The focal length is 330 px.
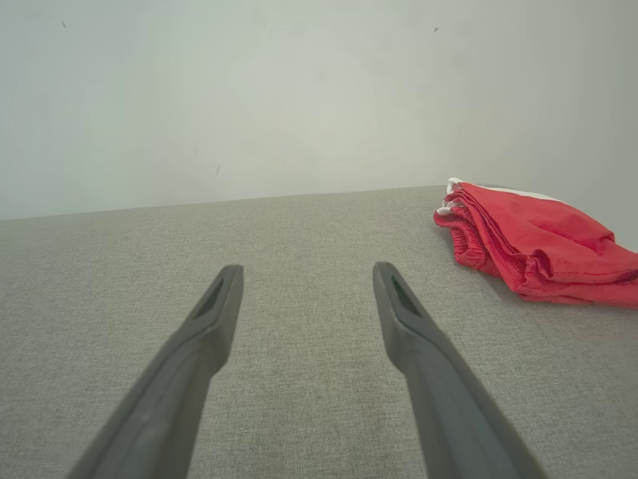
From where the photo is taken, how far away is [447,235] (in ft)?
1.099

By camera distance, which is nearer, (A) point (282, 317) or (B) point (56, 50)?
(A) point (282, 317)

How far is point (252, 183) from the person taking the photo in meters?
0.622

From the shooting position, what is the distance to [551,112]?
0.589 metres

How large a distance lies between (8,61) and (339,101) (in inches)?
21.26

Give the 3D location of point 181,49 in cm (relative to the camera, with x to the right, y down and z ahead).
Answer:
(-21.5, -29.8, 52.3)

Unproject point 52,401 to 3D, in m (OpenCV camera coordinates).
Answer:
(-0.163, 0.098, 0.184)

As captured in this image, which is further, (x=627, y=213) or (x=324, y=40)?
(x=627, y=213)

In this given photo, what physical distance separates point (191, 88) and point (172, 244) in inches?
13.12

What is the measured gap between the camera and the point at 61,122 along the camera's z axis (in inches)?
21.92

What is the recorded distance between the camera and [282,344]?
8.57 inches

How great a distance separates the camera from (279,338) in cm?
22.2

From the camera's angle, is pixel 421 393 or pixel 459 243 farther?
pixel 459 243

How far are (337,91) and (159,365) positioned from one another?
56.8 cm

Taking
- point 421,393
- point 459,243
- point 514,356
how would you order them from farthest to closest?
point 459,243
point 514,356
point 421,393

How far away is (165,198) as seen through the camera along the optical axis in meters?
0.626

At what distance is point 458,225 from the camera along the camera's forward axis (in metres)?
0.299

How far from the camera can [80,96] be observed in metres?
0.541

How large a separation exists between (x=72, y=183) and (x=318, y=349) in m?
0.630

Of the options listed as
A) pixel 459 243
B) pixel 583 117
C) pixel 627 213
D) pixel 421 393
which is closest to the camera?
pixel 421 393

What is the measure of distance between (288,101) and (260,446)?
528 mm

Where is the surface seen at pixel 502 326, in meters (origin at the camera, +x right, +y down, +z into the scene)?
(0.133, 0.063, 0.227)

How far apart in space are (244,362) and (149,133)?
51.5 centimetres
